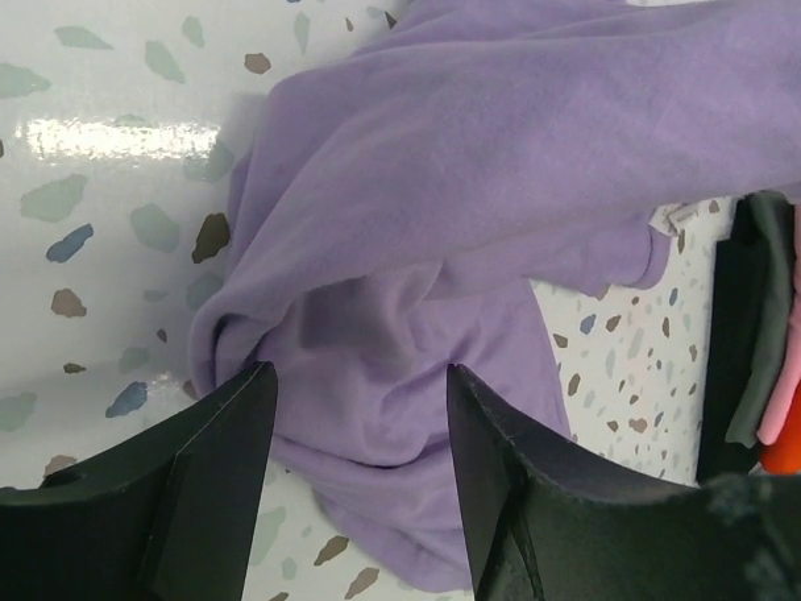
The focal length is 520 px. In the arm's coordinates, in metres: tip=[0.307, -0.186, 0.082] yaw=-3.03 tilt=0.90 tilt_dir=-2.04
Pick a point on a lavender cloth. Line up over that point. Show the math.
Lavender cloth: pixel (501, 145)
Where the gripper would land: (291, 343)
Offset right in the picture ≈ 0.021 m
Offset up in the picture ≈ 0.062 m
Picture right, in the arm's axes = (cos(yaw), sin(yaw)) = (cos(-3.03), sin(-3.03)) = (-0.994, -0.111)
Picture up, in the arm's axes = (-sin(yaw), cos(yaw)) = (0.111, -0.994)
Move = offset right × picture right + offset up × picture up = 0.021 × (-0.994, -0.111) + 0.062 × (0.111, -0.994) = (-0.014, -0.064) m
New position = tip + move = (0.307, -0.186) + (-0.014, -0.064) = (0.293, -0.250) m
Length of the move = √((-0.014)² + (-0.064)²) = 0.066 m
Lined up to begin with (within 0.02 m)? 0.066 ≥ 0.02, so no
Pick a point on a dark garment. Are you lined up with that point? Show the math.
Dark garment: pixel (741, 255)
Where the gripper would land: (291, 343)
Offset right in the picture ≈ 0.430 m
Offset up in the picture ≈ 0.017 m
Picture right, in the arm's axes = (cos(yaw), sin(yaw)) = (cos(-3.03), sin(-3.03)) = (-0.994, -0.111)
Picture up, in the arm's axes = (-sin(yaw), cos(yaw)) = (0.111, -0.994)
Move = offset right × picture right + offset up × picture up = 0.430 × (-0.994, -0.111) + 0.017 × (0.111, -0.994) = (-0.426, -0.065) m
New position = tip + move = (0.307, -0.186) + (-0.426, -0.065) = (-0.119, -0.251) m
Length of the move = √((-0.426)² + (-0.065)²) = 0.431 m
Lined up (within 0.02 m)? 0.431 ≥ 0.02, so no
